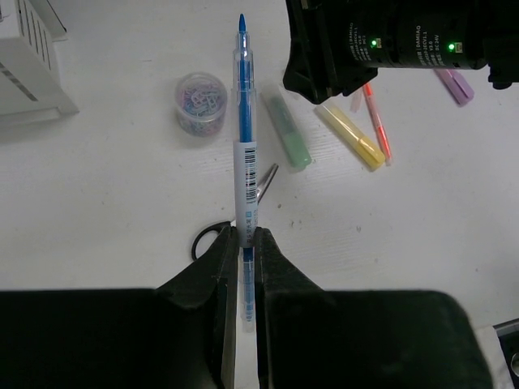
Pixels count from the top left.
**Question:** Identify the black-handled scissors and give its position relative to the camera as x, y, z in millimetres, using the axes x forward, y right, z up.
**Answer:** [400, 3, 18]

